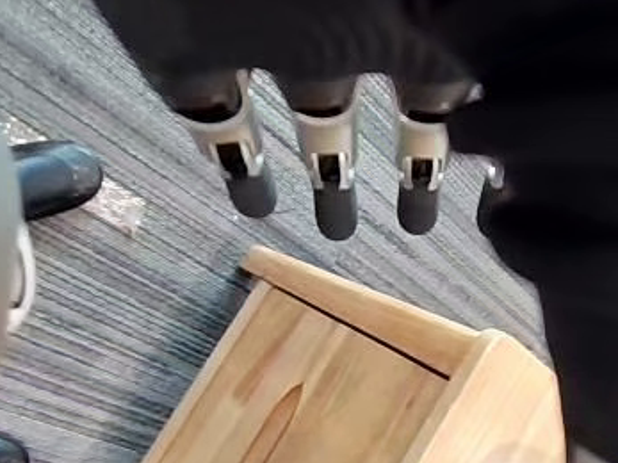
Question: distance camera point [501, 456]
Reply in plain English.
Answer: Point [501, 456] lies at roughly 319 millimeters from the camera.

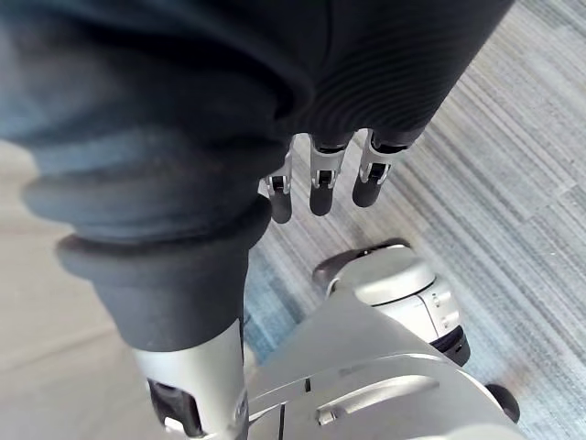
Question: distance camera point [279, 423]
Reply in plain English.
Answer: Point [279, 423] lies at roughly 145 millimeters from the camera.

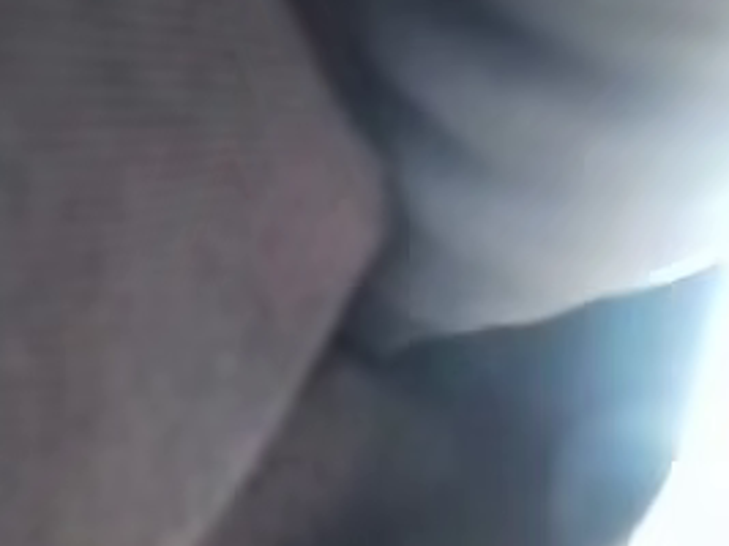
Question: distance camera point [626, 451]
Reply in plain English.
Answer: Point [626, 451] lies at roughly 93 millimeters from the camera.

